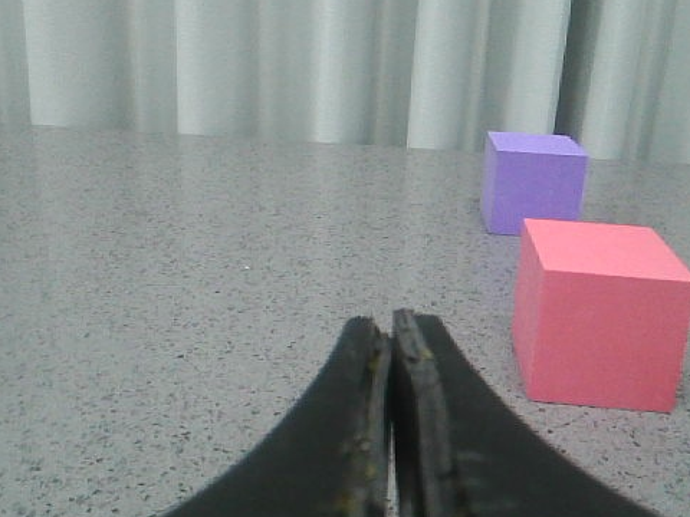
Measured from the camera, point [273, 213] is 50.8 cm away.
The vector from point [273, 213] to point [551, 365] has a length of 26.6 cm.
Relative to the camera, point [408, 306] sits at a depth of 37.7 cm.
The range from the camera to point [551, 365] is 29.4 cm.
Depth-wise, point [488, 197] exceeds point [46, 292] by 11.4 cm.
